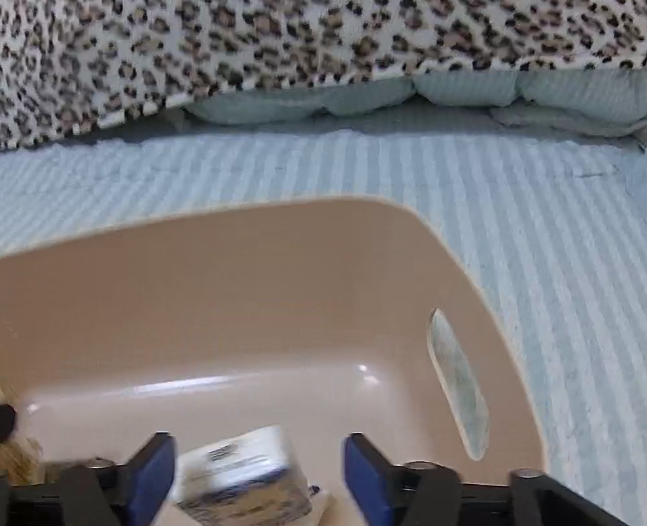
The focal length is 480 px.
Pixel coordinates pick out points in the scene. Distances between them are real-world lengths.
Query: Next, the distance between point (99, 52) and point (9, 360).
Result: 17.0 inches.
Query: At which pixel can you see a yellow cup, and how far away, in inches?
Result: Yellow cup not visible.
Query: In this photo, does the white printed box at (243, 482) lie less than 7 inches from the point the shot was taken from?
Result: Yes.
